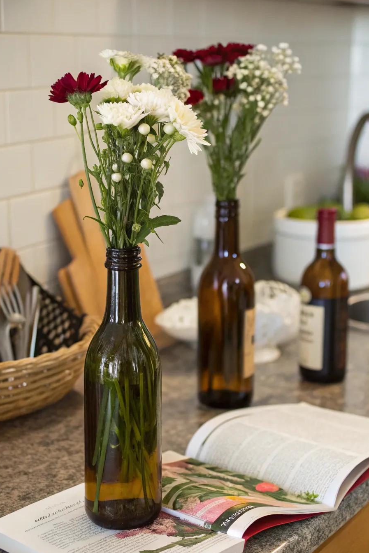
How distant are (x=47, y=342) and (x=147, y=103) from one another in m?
0.65

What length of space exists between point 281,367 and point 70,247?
464 millimetres

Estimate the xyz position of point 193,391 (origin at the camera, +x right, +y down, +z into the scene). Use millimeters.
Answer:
(16, 203, 1368)

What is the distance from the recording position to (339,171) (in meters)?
2.63

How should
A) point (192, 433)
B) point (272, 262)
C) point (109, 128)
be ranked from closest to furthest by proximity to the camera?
point (109, 128) → point (192, 433) → point (272, 262)

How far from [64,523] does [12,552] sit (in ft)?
0.22

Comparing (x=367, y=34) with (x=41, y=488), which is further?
(x=367, y=34)

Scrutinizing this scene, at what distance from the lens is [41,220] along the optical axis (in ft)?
4.74

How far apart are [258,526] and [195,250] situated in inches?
41.3

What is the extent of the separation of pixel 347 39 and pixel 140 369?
6.52ft

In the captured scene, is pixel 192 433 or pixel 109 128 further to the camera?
pixel 192 433

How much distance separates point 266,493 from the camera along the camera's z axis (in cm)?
94

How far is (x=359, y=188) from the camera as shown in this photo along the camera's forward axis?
2415mm

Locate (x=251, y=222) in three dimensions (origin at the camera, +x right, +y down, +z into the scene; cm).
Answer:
(18, -15, 215)

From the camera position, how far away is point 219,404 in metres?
1.28

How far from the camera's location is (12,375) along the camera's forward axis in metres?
1.09

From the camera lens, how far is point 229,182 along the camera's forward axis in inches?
47.9

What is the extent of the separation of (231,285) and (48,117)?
0.47 m

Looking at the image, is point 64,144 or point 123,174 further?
point 64,144

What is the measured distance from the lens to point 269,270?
2137 mm

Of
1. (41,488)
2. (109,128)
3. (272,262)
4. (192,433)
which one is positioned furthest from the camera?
(272,262)

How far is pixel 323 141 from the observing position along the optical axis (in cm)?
250

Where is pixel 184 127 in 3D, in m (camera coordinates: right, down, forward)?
(0.00, -0.14, 0.73)
